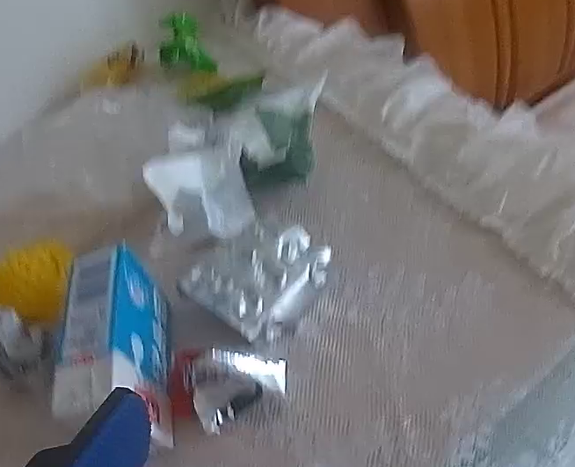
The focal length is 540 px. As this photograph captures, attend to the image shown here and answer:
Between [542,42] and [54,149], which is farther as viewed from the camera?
[542,42]

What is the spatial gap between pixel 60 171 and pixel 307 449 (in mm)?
273

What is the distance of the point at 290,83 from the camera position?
488 mm

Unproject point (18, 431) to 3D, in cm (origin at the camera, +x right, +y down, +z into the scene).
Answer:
(-18.7, 13.1, 32.0)

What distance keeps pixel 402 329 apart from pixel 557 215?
0.122 metres

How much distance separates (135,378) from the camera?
0.270 meters

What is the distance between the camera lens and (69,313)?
0.289 meters

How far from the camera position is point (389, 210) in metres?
0.362

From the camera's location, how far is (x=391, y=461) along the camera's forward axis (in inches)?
9.97

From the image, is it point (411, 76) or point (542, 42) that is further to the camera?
point (542, 42)

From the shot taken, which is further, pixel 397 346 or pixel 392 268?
pixel 392 268

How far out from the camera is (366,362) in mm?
293

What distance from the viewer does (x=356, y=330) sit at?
0.309 metres

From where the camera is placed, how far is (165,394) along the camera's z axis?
11.75 inches

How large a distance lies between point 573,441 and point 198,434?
0.215 metres

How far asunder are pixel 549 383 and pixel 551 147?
6.38 inches

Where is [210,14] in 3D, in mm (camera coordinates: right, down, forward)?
(-105, -277, 650)

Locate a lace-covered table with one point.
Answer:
[357, 454]
